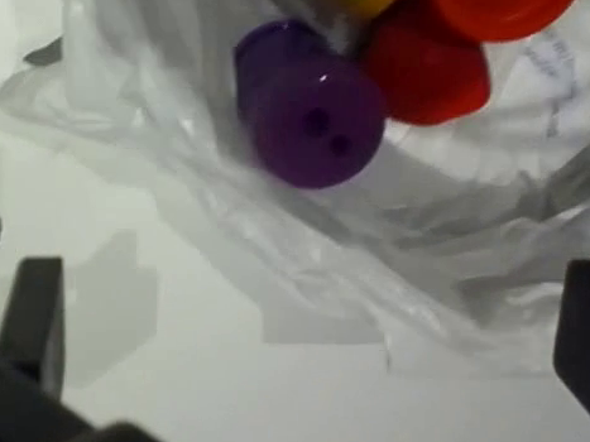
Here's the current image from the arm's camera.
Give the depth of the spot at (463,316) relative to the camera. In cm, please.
31.1 cm or so.

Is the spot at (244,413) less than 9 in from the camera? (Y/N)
N.

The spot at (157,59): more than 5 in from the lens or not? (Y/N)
Y.

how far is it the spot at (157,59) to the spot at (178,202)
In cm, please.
It comes to 10.8 cm.

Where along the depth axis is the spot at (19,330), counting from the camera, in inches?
I'd estimate 5.0 in.

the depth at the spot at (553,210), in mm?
The spot at (553,210) sits about 402 mm away.

